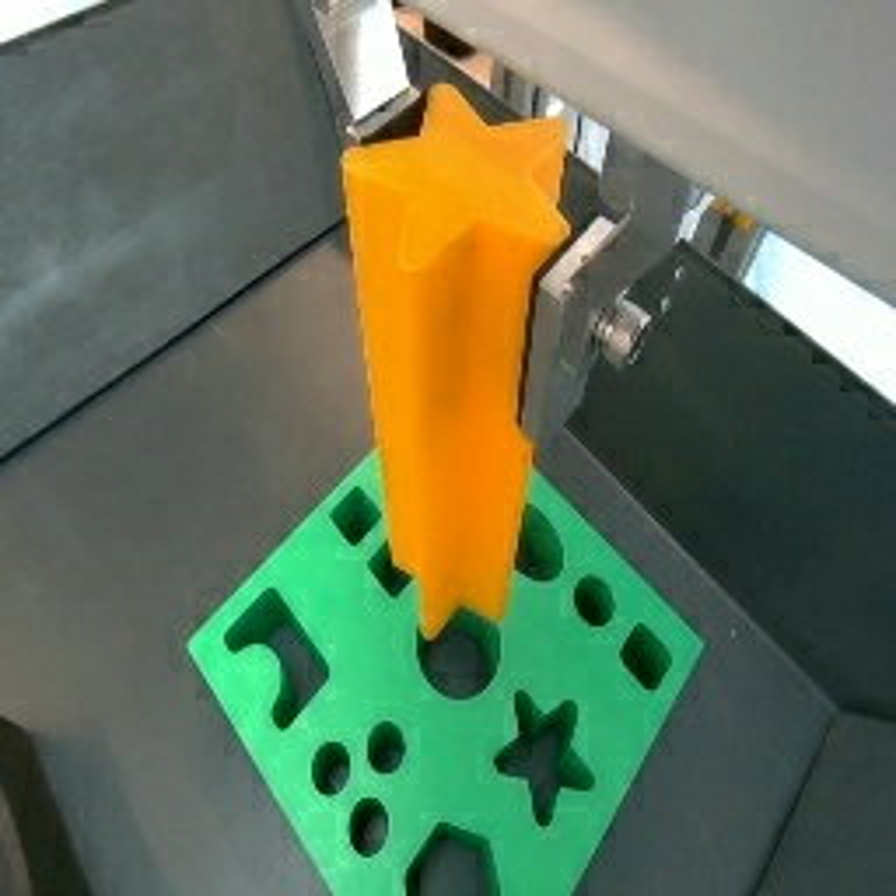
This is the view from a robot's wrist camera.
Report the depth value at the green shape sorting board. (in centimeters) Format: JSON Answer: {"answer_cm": 35.6}
